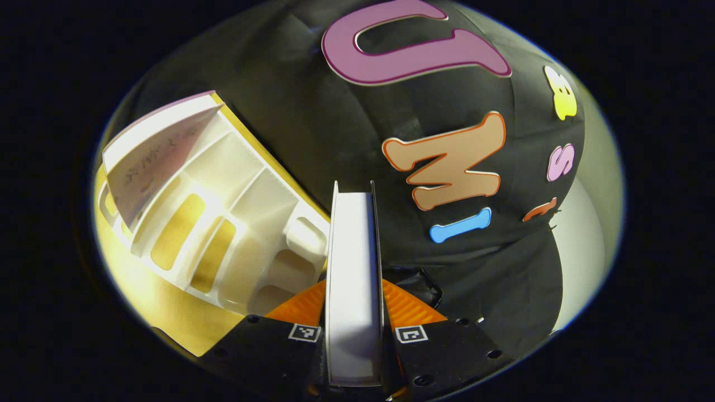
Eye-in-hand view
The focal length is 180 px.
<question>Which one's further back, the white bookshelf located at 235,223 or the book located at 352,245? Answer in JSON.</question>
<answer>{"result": "white bookshelf"}</answer>
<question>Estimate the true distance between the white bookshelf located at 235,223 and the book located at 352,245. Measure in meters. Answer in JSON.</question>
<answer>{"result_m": 0.293}</answer>
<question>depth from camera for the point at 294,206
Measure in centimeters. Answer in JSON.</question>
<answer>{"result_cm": 27.9}</answer>
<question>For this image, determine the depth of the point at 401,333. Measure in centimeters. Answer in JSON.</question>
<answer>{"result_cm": 6.1}</answer>
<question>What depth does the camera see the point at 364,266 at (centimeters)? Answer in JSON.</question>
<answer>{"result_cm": 11.6}</answer>
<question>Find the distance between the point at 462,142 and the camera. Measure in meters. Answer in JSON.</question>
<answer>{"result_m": 0.324}</answer>
